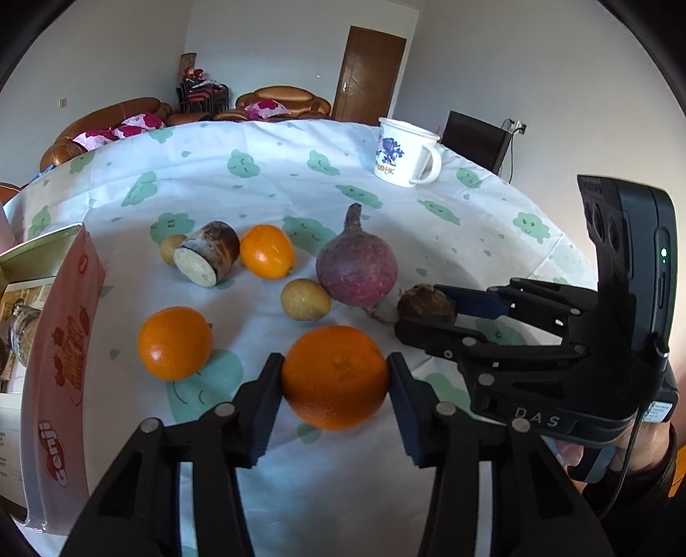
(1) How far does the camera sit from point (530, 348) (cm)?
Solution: 9.5
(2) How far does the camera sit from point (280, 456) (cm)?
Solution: 10.0
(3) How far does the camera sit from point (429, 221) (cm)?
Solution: 29.8
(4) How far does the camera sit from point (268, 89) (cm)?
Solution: 281.7
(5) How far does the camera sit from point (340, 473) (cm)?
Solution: 9.9
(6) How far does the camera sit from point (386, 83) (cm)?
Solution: 310.8
